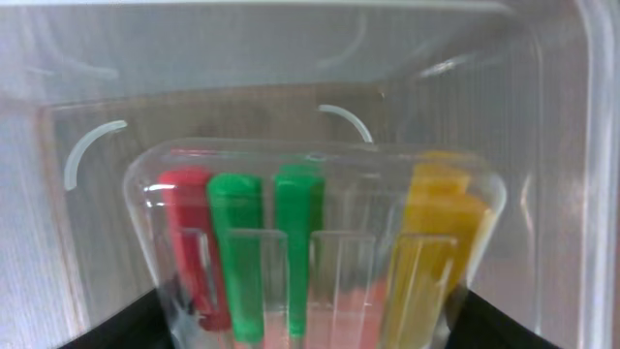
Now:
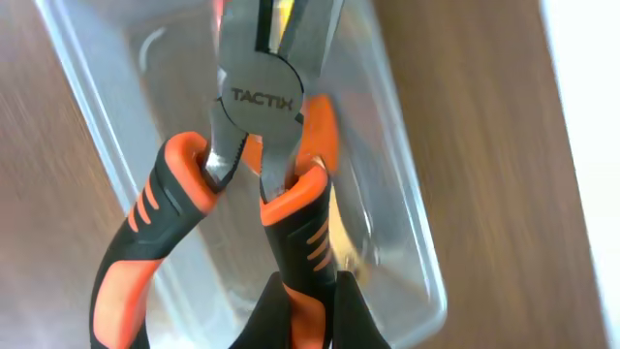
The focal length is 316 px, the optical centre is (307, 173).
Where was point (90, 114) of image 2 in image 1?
out of view
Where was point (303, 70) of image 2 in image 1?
moved
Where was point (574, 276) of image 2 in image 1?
out of view
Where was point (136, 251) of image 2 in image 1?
moved
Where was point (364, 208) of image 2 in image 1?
out of view
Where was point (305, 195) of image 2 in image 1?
moved
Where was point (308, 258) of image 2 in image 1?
moved
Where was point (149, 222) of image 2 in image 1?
moved
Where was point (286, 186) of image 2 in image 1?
moved
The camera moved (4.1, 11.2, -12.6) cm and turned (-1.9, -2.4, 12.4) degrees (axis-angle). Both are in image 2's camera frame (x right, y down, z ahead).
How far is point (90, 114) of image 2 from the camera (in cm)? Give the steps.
Same point in image 1: out of view, so can't triangulate
Depth: about 26.8 cm
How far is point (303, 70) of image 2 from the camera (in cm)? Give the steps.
Same point in image 1: it moved, so can't triangulate
Depth: about 6.8 cm
